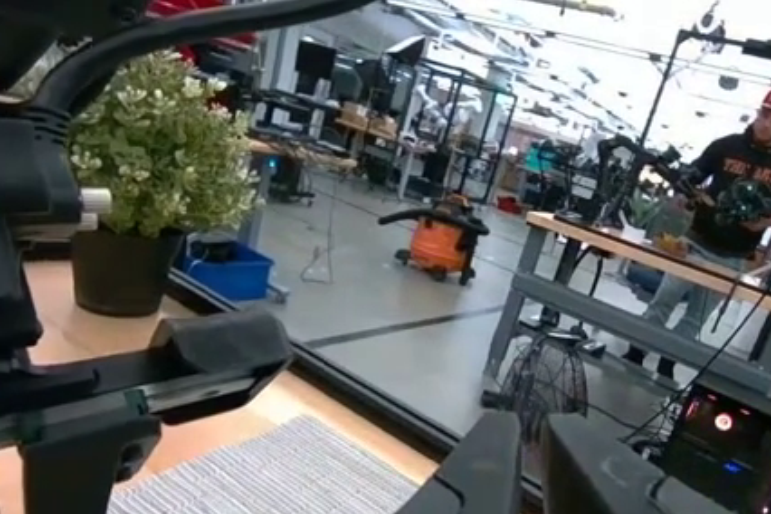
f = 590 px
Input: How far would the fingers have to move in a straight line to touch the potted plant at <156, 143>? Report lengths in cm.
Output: The fingertips are 42.9 cm from the potted plant at <156, 143>.
